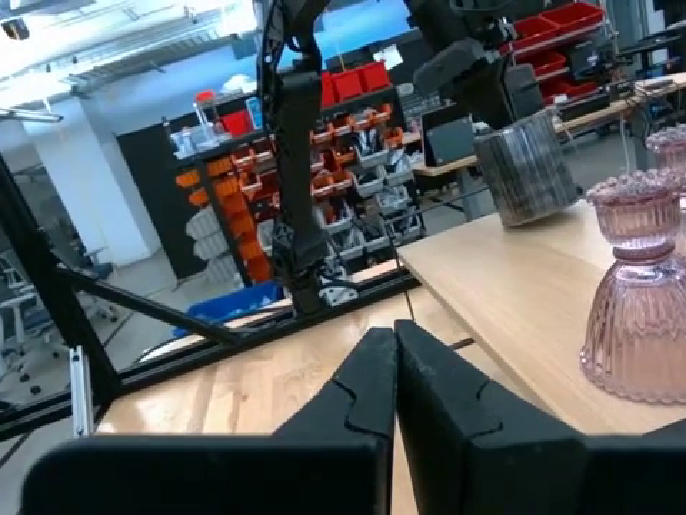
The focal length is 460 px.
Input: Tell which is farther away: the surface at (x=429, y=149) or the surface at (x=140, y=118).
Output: surface at (x=140, y=118)
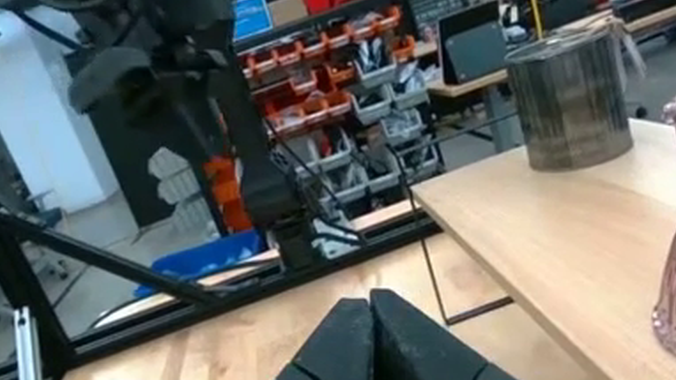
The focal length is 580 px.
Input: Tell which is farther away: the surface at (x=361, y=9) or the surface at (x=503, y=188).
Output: surface at (x=361, y=9)
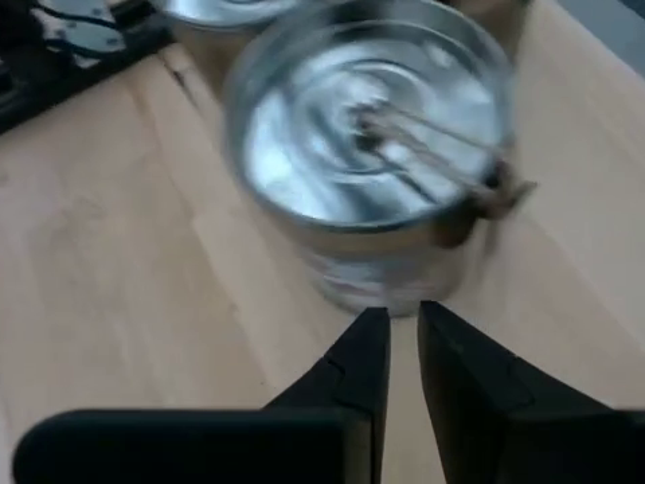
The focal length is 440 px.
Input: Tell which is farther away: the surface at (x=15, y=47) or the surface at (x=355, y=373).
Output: surface at (x=15, y=47)
